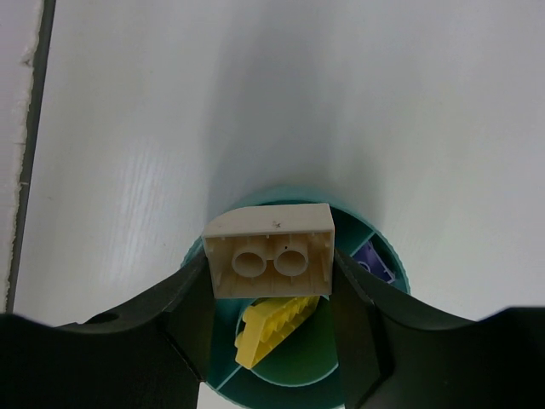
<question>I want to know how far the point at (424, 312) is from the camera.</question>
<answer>It's about 7.9 cm away.</answer>
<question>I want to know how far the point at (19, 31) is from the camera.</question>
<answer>It's about 25.8 cm away.</answer>
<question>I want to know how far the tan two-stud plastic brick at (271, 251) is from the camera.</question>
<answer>It's about 12.1 cm away.</answer>
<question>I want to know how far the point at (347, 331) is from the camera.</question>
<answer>It's about 11.3 cm away.</answer>
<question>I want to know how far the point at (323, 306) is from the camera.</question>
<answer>It's about 24.4 cm away.</answer>
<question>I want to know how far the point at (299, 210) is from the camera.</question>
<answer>It's about 13.1 cm away.</answer>
